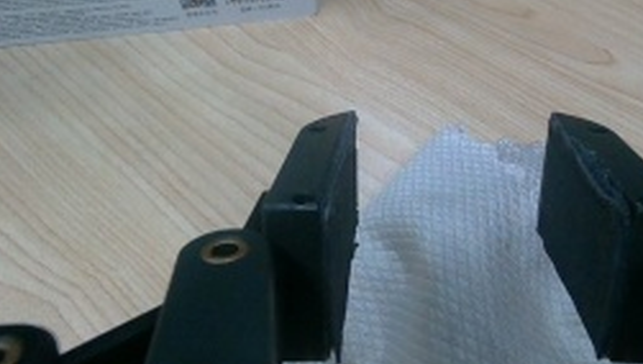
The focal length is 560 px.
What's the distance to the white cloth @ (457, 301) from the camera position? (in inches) 5.2 in
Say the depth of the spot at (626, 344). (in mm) 74 mm
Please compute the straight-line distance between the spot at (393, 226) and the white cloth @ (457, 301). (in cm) 3.1 cm
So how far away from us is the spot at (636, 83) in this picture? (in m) 0.213 m
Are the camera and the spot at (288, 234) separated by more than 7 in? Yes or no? No
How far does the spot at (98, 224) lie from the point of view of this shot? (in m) 0.196 m
